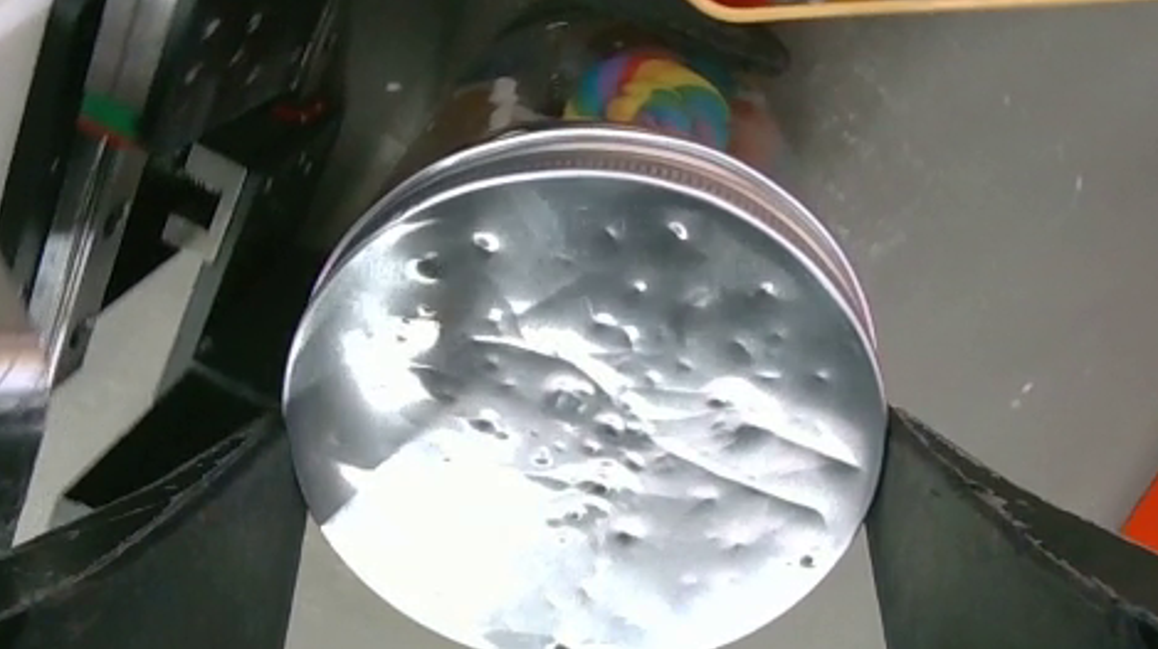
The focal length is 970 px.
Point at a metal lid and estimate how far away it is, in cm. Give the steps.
Position in the image: (586, 400)
Edges: (295, 452), (874, 346)
Size in pixels = √((874 − 295)² + (452 − 346)²) = 589 px
Physical size ≈ 7.9 cm
Depth = focal length × physical size / size in pixels = 970 × 7.9 / 589 = 13.0 cm
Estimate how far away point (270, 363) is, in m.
0.192
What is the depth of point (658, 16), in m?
0.168
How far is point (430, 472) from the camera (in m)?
0.137
